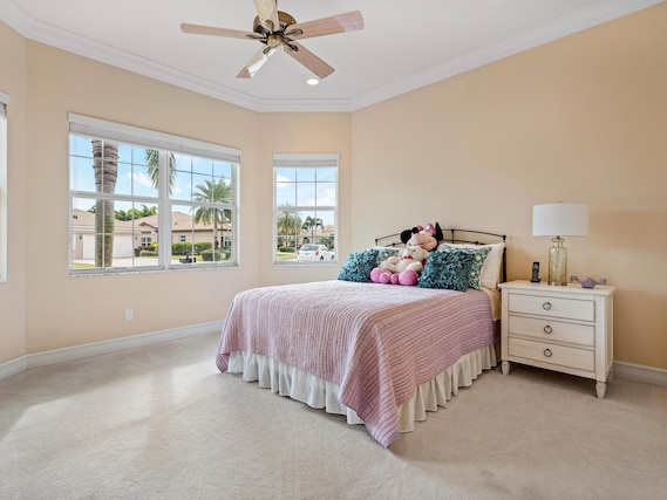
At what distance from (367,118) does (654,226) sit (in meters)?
2.98

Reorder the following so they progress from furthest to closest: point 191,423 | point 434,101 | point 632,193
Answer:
point 434,101 → point 632,193 → point 191,423

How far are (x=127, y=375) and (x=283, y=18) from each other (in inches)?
110

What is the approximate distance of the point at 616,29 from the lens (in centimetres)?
291

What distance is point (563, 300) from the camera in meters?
2.67

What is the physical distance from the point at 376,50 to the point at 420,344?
273cm

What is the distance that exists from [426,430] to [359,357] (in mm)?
555

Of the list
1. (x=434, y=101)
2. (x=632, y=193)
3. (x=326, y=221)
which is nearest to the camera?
(x=632, y=193)

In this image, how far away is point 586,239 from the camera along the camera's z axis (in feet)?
9.98

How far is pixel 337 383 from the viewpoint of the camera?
2196mm

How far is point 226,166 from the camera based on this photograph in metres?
4.51

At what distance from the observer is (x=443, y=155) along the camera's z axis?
3913 millimetres

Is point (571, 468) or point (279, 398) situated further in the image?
point (279, 398)

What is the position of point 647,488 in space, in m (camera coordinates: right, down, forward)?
(1.33, 1.02, 1.64)

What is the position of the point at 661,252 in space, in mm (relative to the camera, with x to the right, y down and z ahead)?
(2320, 17, 2741)

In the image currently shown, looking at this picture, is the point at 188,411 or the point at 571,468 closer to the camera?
the point at 571,468

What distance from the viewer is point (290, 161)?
4.72 m

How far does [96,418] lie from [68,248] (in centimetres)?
173

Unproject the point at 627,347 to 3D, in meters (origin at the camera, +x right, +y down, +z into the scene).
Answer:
(2.19, 0.73, 2.88)

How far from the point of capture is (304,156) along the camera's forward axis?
469 centimetres

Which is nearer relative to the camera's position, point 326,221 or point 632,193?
point 632,193

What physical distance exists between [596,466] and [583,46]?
9.90ft

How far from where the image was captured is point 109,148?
138 inches
